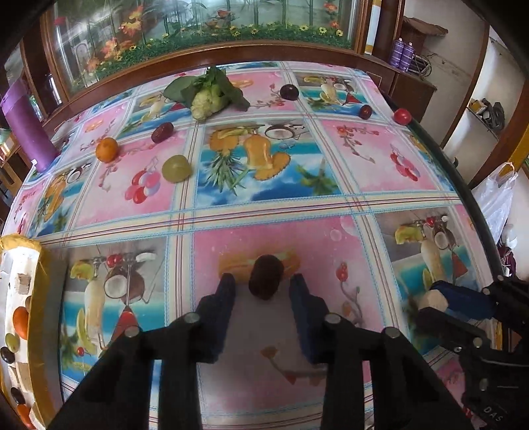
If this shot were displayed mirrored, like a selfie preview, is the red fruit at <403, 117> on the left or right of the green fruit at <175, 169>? left
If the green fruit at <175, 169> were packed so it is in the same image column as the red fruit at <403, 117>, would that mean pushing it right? yes
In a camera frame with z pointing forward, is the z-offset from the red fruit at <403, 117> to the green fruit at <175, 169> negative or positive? negative
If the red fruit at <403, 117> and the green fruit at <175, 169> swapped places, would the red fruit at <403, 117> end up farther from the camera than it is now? no
